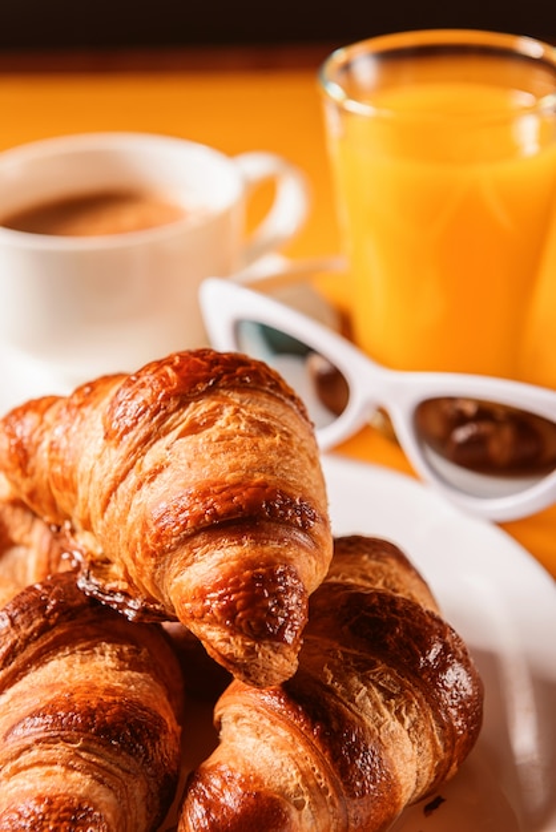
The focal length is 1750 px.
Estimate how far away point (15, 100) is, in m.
0.977
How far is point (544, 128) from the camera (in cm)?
65.7
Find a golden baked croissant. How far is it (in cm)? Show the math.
Position in the image: (346, 711)
Edge pixels: (240, 831), (434, 602)
Size in the image = sqrt((434 - 240)^2 + (831 - 602)^2) = 300 px
Real size: about 8.6 cm
Depth = focal length * real size / size in the image = 1750 * 8.6 / 300 = 50.2 cm
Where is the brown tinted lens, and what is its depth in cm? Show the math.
Position in the image: (298, 368)
Edge pixels: (241, 320), (345, 408)
Size in the image = sqrt((345 - 241)^2 + (408 - 320)^2) = 136 px
Real size: about 5.5 cm
Depth = focal length * real size / size in the image = 1750 * 5.5 / 136 = 70.8 cm
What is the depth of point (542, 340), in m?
0.731
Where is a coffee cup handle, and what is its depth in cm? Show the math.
Position in the image: (281, 205)
Edge pixels: (273, 250), (274, 153)
Size in the image = sqrt((274 - 273)^2 + (250 - 153)^2) = 97 px
Real size: about 4.2 cm
Depth = focal length * real size / size in the image = 1750 * 4.2 / 97 = 75.8 cm
